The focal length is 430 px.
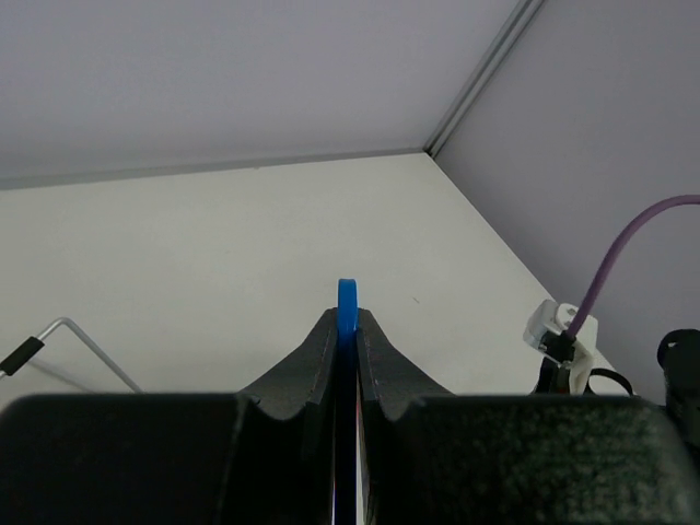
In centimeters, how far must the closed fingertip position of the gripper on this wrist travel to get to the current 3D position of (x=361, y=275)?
45.9

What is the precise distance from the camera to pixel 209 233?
53.9cm

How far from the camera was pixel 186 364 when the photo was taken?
42.3 centimetres

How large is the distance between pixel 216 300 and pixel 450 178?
645 mm

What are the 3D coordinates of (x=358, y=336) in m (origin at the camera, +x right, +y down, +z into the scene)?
(0.001, 0.018, 0.115)

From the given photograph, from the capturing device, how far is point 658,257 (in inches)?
27.03

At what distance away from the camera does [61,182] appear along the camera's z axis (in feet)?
1.696

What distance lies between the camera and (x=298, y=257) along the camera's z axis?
0.577 m

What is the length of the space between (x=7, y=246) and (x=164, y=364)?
0.651ft

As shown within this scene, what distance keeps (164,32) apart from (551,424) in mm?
554

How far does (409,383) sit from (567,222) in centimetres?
80.7

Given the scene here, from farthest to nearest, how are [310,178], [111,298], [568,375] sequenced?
[310,178] → [111,298] → [568,375]

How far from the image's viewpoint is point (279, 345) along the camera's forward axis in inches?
18.97

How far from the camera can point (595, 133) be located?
2.362 ft

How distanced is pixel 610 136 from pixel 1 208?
0.852 m

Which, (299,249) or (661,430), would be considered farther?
(299,249)

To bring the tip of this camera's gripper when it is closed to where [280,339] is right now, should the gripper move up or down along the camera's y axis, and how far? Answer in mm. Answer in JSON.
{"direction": "down", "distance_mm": 62}

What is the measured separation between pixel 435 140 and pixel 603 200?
0.371m

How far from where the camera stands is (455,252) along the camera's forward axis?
0.742 m

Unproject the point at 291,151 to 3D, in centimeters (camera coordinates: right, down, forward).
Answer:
(-10.5, -20.1, 73.2)

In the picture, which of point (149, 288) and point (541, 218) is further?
point (541, 218)

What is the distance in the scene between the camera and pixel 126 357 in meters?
0.403

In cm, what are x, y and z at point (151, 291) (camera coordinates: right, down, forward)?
(-21.5, 2.4, 45.6)

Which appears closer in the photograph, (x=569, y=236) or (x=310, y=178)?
(x=310, y=178)

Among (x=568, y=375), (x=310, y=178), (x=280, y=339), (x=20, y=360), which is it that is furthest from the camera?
(x=310, y=178)

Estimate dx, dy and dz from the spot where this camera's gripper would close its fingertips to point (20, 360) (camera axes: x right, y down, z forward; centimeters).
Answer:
(-21.1, 4.1, 12.1)

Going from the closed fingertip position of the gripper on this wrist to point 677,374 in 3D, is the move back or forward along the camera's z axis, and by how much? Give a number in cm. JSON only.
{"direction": "forward", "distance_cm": 11.8}
